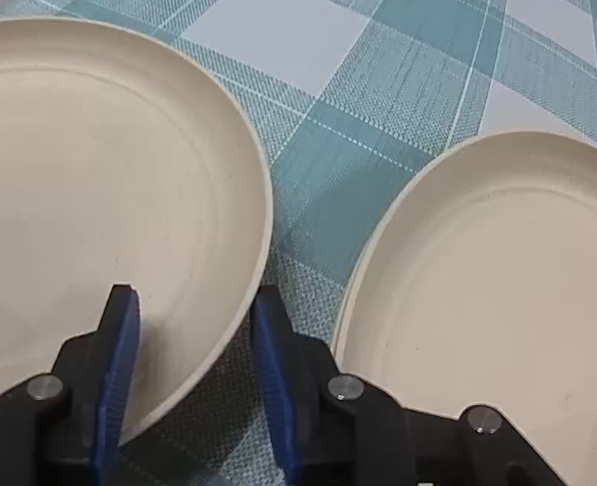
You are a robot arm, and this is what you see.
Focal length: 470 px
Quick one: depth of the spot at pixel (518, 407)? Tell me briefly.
From the viewpoint of this photo, the spot at pixel (518, 407) is 6 inches away.
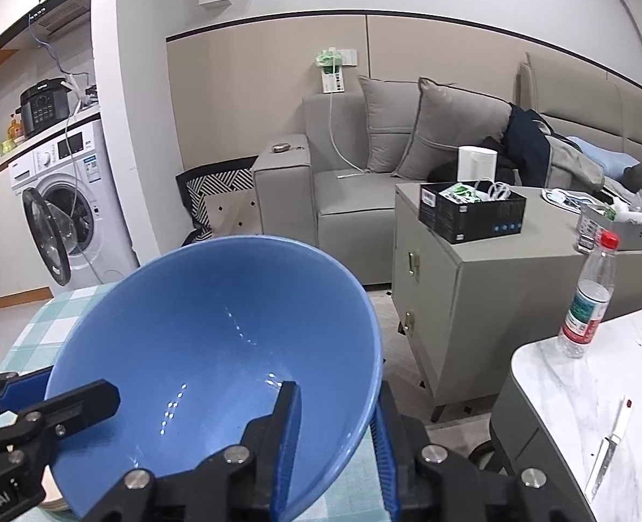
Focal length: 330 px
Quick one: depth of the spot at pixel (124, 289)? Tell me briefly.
From the viewpoint of this photo, the spot at pixel (124, 289) is 7 inches away.
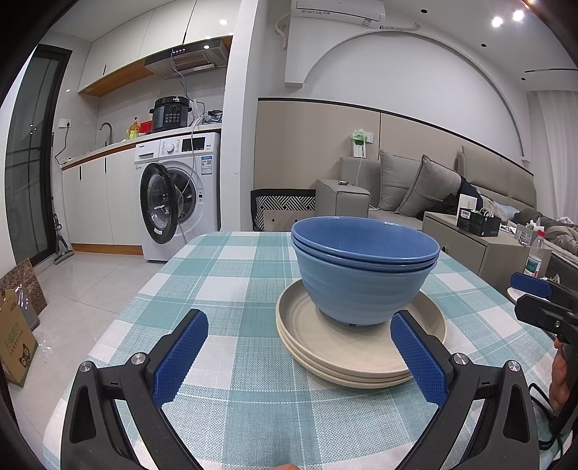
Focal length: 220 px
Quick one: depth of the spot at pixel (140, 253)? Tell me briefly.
From the viewpoint of this photo, the spot at pixel (140, 253) is 57 inches away.
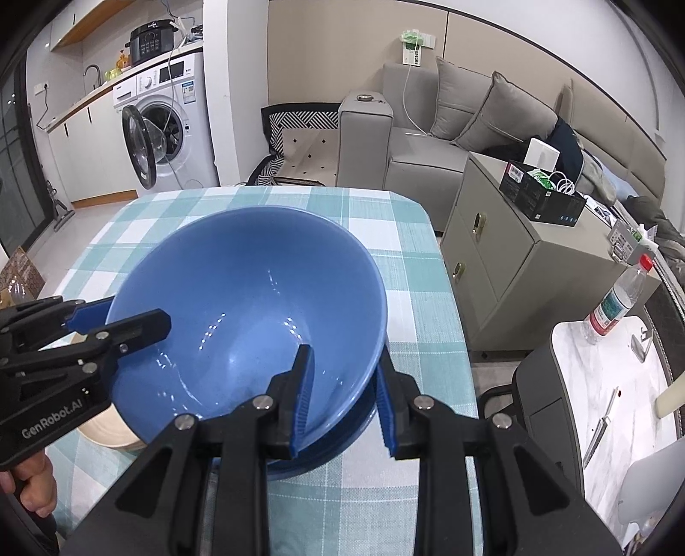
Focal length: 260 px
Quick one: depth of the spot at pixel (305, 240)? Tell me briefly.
From the viewpoint of this photo, the spot at pixel (305, 240) is 7 inches away.
